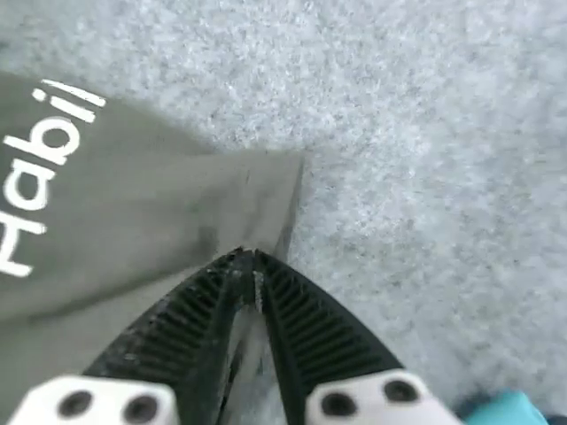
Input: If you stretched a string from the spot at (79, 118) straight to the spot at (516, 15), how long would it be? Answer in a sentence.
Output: That's roughly 157mm.
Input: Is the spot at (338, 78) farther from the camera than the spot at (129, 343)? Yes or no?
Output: yes
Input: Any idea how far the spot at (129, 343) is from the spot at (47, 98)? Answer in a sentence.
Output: It's about 88mm.
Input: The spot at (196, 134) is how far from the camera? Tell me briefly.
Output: About 144mm.
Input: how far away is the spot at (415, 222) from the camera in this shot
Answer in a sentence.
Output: I'd say 161mm.
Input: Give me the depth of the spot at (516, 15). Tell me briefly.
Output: About 146mm.
